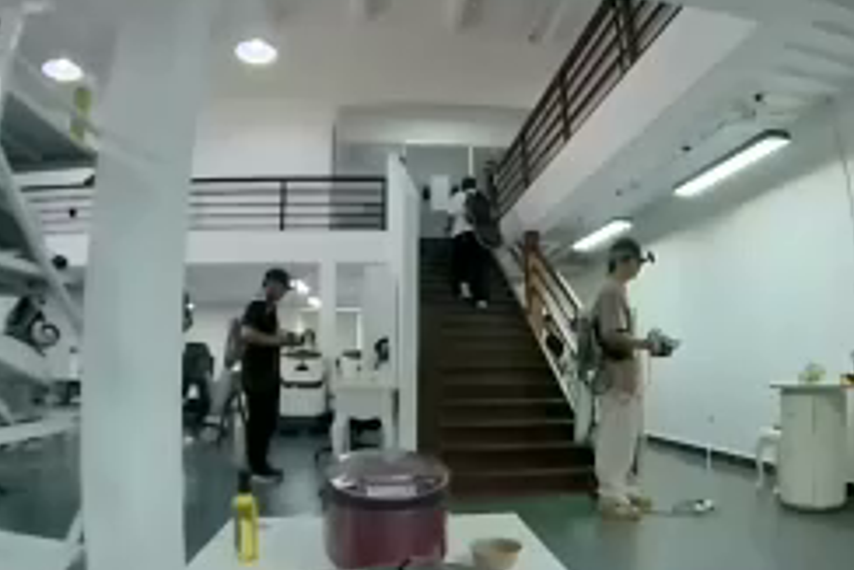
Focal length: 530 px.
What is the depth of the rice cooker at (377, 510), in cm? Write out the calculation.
True size ≈ 22.6 cm
Edges: (323, 510), (446, 510)
Size in the image = 446 − 323 = 123 px
Distance = focal length × true size ÷ size in the image = 530 × 22.6 ÷ 123 = 97.4 cm
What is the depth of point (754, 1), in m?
1.769
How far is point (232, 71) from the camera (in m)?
7.601
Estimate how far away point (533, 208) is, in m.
5.264
